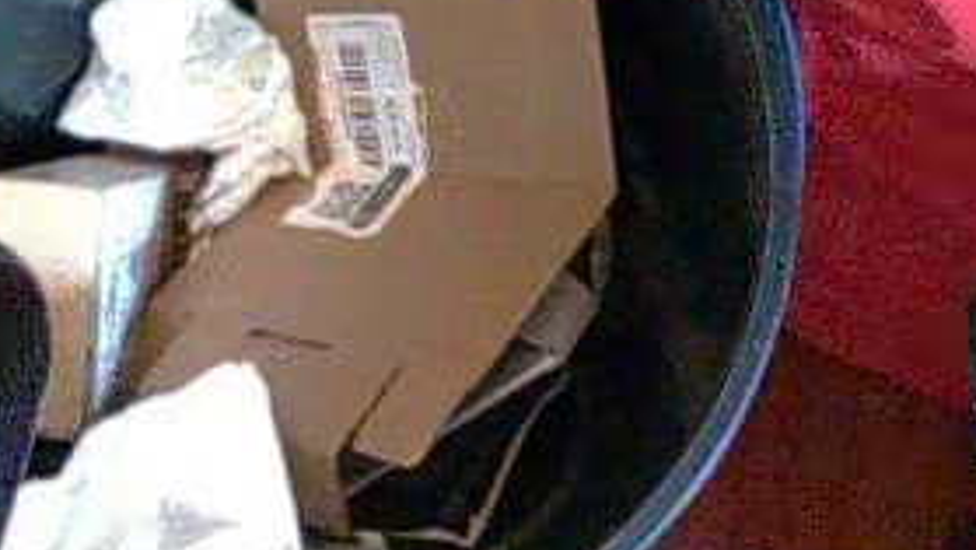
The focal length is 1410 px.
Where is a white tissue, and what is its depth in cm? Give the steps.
Pixel: (180, 78)
Endpoints: (93, 22), (285, 174)
Apparent span = √((285 − 93)² + (174 − 22)²) = 245 px
True span ≈ 8.9 cm
Distance from the camera = focal length × true span ÷ apparent span = 1410 × 8.9 ÷ 245 = 51.2 cm
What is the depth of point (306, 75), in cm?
52.7
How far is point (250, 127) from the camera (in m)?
0.53
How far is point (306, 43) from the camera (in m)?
0.52
